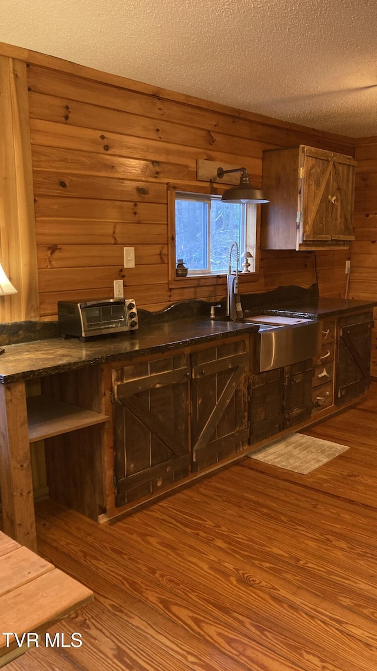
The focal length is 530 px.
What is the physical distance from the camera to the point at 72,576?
2.17 meters

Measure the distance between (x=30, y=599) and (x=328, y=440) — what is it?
2.96 m

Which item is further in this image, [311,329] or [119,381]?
[311,329]

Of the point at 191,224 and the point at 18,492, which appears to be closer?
the point at 18,492

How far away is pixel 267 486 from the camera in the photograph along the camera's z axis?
298 cm

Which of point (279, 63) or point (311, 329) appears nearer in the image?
point (279, 63)

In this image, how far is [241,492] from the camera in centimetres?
291

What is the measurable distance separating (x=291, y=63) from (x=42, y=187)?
150 cm

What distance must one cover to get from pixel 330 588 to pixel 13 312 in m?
1.91

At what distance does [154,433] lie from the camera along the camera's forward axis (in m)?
2.68

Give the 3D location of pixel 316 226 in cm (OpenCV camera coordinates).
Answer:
(99, -84, 405)

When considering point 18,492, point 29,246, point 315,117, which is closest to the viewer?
point 18,492

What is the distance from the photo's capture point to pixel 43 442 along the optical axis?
2885 millimetres

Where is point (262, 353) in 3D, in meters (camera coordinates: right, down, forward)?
(0.46, 0.11, 3.26)

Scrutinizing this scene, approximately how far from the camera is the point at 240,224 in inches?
162

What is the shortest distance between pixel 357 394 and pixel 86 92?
3.12 metres

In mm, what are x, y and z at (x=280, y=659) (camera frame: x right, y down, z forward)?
(305, 1071, 1739)

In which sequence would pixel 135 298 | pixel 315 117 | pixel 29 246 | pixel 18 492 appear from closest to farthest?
1. pixel 18 492
2. pixel 29 246
3. pixel 135 298
4. pixel 315 117

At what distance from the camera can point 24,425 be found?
7.02ft

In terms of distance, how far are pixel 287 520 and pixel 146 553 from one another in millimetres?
730

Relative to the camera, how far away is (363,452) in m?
3.45

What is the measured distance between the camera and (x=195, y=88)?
10.7 feet

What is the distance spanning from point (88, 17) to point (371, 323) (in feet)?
10.9
